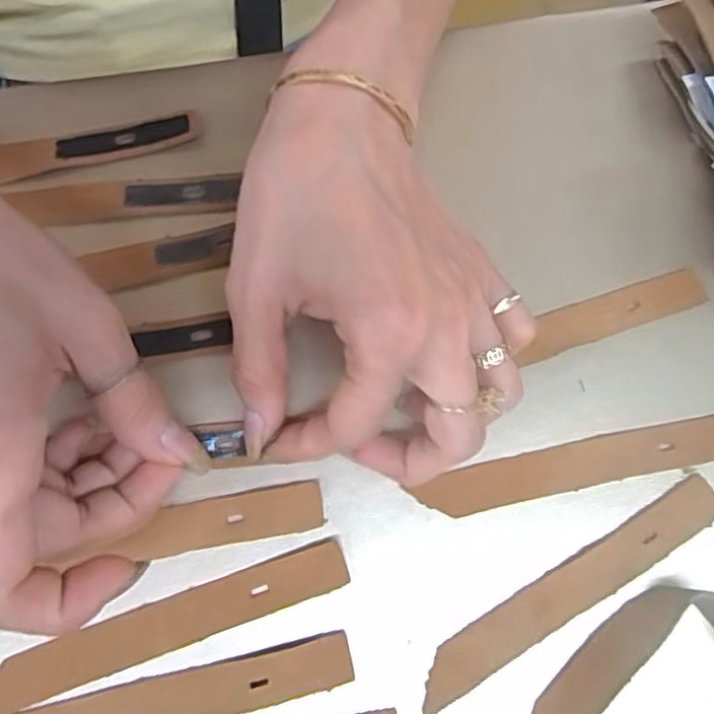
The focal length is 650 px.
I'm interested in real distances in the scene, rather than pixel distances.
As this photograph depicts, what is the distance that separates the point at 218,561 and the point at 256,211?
121mm

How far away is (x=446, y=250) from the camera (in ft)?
0.676

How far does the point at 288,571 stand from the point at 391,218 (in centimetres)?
12.7

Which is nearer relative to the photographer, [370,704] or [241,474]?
[370,704]

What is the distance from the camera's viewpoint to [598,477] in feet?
0.766

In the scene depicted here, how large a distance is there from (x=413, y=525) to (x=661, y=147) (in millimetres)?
193

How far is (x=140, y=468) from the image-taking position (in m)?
0.225

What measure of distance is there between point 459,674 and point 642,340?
0.141 metres

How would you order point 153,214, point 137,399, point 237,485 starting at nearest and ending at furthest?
point 137,399 → point 237,485 → point 153,214

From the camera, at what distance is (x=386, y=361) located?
0.185m

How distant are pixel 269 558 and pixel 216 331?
3.42 inches

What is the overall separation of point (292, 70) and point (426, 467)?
0.451ft

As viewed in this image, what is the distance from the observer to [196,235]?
265 millimetres

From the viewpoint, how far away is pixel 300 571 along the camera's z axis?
0.231m

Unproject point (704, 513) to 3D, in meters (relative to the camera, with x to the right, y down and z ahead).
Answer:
(0.127, 0.057, 0.230)

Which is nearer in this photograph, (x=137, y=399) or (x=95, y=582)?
(x=95, y=582)

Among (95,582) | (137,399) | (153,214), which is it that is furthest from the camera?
(153,214)

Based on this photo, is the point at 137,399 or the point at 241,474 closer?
the point at 137,399

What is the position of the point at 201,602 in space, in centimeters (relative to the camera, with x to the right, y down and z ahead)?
(-5.3, 8.4, 22.9)

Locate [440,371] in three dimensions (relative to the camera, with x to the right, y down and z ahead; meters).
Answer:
(0.026, 0.004, 0.200)

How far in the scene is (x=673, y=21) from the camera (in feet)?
0.881

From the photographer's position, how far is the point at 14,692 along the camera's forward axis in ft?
0.734

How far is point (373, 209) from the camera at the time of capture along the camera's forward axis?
0.193m
